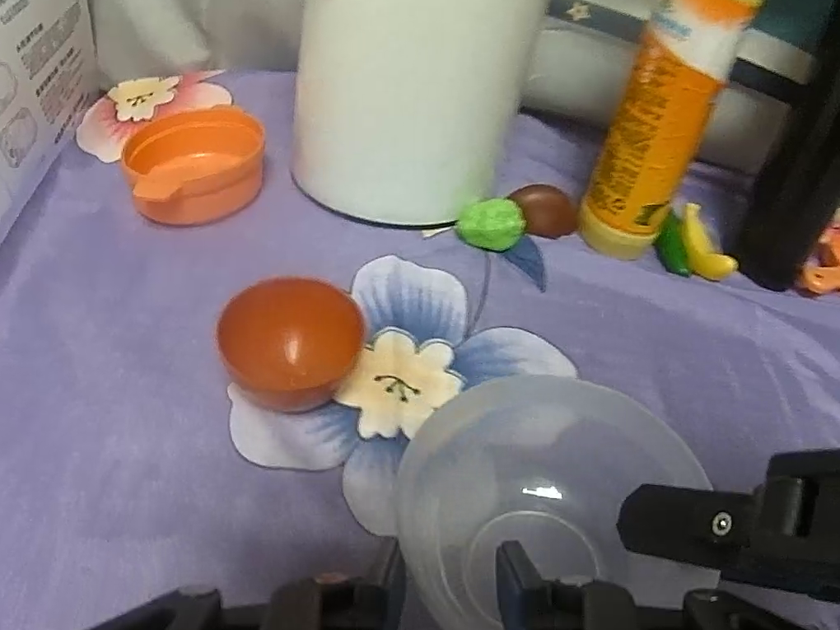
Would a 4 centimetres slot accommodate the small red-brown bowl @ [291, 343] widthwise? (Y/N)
N
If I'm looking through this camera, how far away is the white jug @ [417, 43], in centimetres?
27.5 centimetres
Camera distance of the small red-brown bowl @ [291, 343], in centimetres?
27.4 centimetres
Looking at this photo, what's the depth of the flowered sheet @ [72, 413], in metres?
0.245 metres
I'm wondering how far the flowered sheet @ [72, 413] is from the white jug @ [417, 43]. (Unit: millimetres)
249 millimetres
